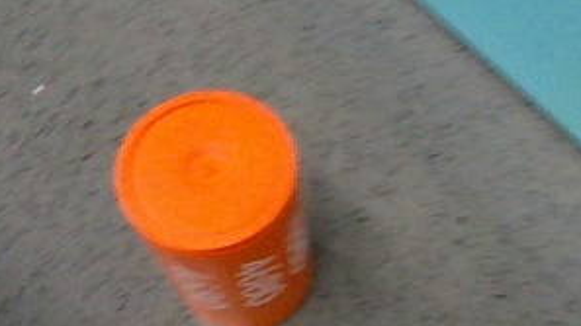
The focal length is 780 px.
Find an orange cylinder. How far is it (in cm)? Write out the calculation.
Location: (206, 174)
Endpoints: (156, 257), (298, 160)
Span in pixels = sqrt((298 - 156)**2 + (257 - 160)**2) = 172 px
Real span ~ 4.3 cm
Depth = focal length * real span / span in pixels = 780 * 4.3 / 172 = 19.5 cm
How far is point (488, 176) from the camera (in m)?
0.29
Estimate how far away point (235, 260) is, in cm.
19.7
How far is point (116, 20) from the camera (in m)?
0.31
